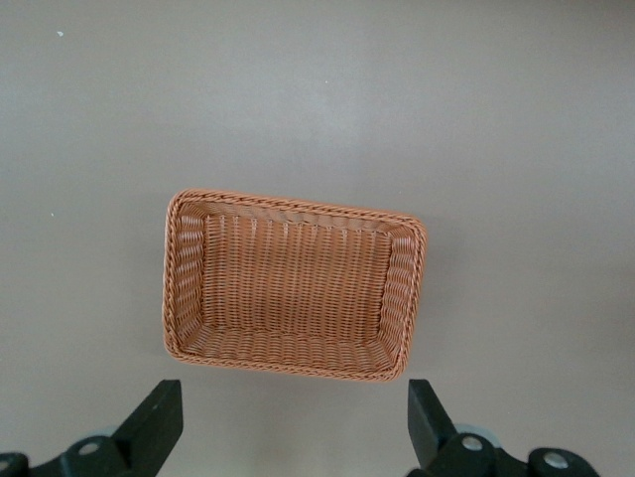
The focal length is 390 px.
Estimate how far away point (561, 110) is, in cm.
53.7
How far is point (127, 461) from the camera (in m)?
0.11
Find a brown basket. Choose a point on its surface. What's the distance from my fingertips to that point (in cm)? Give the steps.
Where the fingertips would meet: pixel (296, 388), depth ≈ 16.4 cm
Brown basket: pixel (285, 285), depth ≈ 57.5 cm
Forward = object depth − fingertip depth = 57.5 − 16.4 = 41.1 cm
Right of the fingertips ≈ -4.2 cm
Down from the fingertips ≈ 0.2 cm
Distance = √(forward² + right² + down²) = √(41.1² + (-4.2)² + 0.2²) = 41.3 cm
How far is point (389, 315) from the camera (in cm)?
57.6
